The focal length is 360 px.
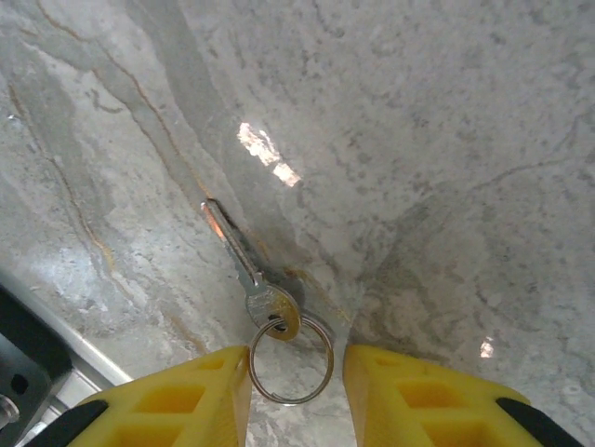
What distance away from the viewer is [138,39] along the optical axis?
0.254 ft

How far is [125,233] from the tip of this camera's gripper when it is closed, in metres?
0.058

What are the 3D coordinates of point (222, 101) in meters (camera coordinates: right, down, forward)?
(-0.016, -0.026, 0.077)

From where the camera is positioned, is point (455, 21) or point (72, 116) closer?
point (455, 21)

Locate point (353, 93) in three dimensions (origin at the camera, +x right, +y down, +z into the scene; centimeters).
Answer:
(1.0, -2.5, 6.9)

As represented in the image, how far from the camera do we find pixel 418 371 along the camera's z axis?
0.243 ft

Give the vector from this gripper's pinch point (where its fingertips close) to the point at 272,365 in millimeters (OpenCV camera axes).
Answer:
(-8, 4, 6)

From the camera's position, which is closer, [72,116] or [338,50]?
[338,50]

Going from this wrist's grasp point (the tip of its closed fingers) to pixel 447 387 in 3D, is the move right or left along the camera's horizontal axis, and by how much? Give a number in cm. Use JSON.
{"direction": "right", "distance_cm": 2.8}

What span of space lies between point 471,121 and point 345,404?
77 mm

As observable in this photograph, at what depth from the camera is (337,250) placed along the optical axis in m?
0.082

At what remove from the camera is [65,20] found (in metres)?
0.081

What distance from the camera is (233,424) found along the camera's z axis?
7.3cm

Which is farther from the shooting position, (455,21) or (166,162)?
(166,162)

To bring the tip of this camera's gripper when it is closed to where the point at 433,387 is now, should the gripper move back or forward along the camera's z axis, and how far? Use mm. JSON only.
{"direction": "back", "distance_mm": 22}

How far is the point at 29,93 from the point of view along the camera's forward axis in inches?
3.56

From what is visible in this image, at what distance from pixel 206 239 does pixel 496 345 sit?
72 mm

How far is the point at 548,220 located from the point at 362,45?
4.8 cm

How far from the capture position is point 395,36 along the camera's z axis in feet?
0.210

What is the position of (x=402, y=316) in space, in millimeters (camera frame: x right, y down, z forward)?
(24, 21, 84)

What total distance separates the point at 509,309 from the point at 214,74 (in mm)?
79

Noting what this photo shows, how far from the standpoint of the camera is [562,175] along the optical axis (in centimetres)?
6.5

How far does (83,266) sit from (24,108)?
1.79 inches

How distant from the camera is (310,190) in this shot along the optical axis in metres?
0.079
